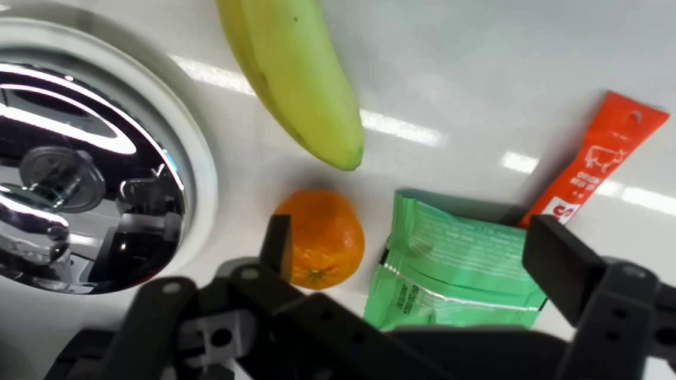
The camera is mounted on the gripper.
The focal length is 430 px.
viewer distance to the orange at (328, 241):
20.3 centimetres
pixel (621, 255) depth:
26.6 centimetres
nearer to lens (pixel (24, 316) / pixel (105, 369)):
pixel (105, 369)
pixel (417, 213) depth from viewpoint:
23.1 centimetres
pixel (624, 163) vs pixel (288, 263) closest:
pixel (288, 263)
